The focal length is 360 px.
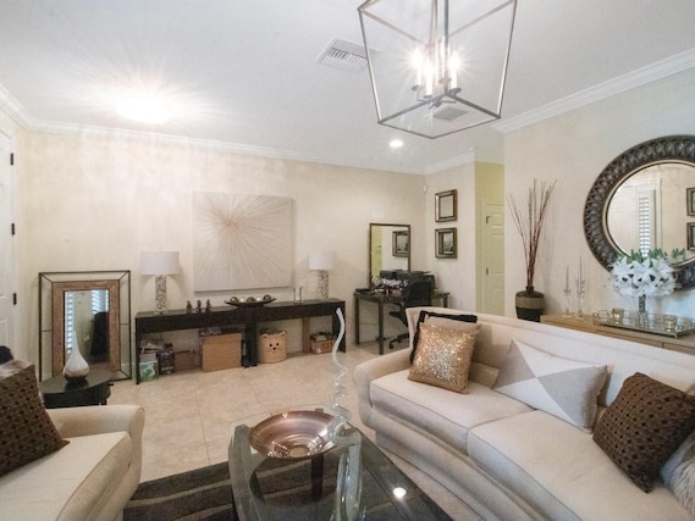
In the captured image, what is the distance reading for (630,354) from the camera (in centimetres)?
176

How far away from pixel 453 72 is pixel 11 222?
12.8 feet

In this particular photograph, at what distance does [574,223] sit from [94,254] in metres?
4.75

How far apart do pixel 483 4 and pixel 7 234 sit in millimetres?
4062

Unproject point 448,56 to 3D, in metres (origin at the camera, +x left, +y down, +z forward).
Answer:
(-0.41, -0.82, 1.43)

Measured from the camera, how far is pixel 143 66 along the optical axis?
2.58 meters

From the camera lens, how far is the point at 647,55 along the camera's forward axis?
2400 millimetres

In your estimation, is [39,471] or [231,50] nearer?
[39,471]

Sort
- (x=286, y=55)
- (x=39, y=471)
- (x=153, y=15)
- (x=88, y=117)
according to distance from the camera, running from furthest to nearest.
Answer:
(x=88, y=117) > (x=286, y=55) > (x=153, y=15) > (x=39, y=471)

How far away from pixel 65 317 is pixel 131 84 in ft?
7.94

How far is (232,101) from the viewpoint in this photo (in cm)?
316

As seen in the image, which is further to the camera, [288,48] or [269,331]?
[269,331]

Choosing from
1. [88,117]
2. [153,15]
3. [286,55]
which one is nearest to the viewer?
[153,15]

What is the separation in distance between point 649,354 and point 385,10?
223cm

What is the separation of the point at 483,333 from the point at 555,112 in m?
2.25

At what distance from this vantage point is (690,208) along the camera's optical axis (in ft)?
7.95

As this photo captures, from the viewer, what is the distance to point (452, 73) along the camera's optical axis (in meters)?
1.46

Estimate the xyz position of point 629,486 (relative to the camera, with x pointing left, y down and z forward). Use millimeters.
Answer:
(-1024, 818, 1259)

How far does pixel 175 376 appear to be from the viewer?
12.9 feet

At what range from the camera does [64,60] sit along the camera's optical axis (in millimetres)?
2502

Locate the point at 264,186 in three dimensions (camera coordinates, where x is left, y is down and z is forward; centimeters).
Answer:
(105, -95, 460)

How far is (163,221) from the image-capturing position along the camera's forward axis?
162 inches

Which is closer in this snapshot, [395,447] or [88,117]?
[395,447]
